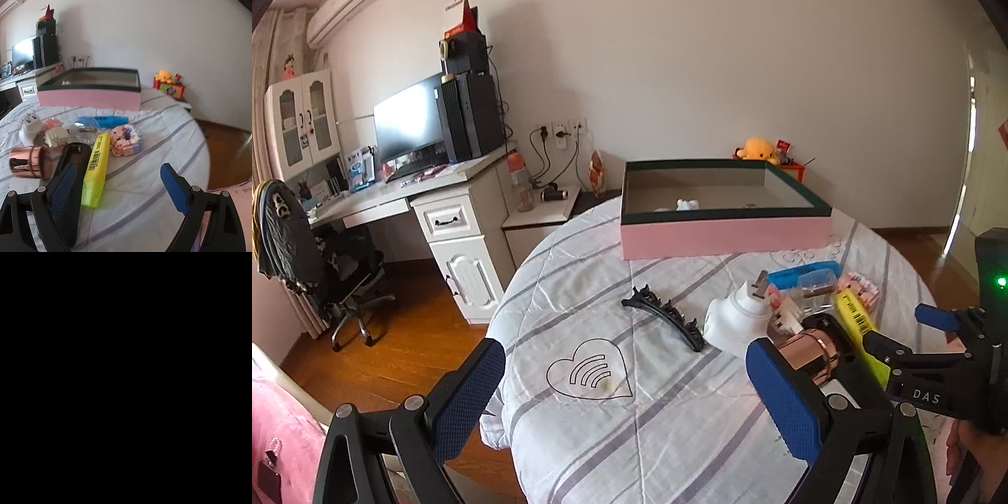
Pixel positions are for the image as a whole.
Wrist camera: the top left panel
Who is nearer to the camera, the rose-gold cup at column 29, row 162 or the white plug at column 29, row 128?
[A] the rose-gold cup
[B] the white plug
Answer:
[A] the rose-gold cup
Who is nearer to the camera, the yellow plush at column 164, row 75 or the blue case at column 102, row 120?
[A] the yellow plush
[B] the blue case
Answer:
[B] the blue case
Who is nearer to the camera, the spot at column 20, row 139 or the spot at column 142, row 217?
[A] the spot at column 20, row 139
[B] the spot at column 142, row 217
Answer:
[B] the spot at column 142, row 217
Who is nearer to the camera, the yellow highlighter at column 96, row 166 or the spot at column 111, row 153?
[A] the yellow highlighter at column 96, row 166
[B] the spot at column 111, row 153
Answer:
[A] the yellow highlighter at column 96, row 166
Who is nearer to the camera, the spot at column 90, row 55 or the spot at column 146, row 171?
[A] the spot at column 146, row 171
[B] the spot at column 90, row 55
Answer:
[A] the spot at column 146, row 171
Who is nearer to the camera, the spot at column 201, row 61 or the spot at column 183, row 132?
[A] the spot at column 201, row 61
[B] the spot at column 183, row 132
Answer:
[B] the spot at column 183, row 132
